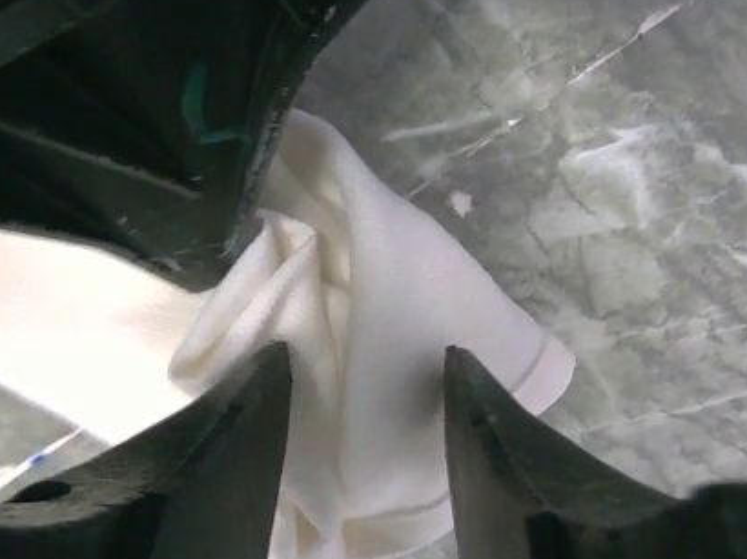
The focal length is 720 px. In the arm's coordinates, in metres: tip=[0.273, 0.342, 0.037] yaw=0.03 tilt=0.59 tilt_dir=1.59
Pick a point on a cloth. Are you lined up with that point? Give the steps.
Cloth: pixel (348, 275)
Spot straight below the gripper: (363, 365)
Offset right in the image ≈ -0.002 m
Offset up in the image ≈ 0.021 m
Image right, in the arm's axes = (cos(yaw), sin(yaw)) = (cos(0.03), sin(0.03)) = (1.000, 0.030)
Image up, in the arm's axes = (-sin(yaw), cos(yaw)) = (-0.030, 1.000)
Move = offset right × image right + offset up × image up = -0.002 × (1.000, 0.030) + 0.021 × (-0.030, 1.000) = (-0.003, 0.021) m
Goal = tip + move = (0.273, 0.342) + (-0.003, 0.021) = (0.270, 0.363) m
Distance to move = √((-0.003)² + 0.021²) = 0.021 m
Lined up (within 0.02 m)? 0.021 ≥ 0.02, so no
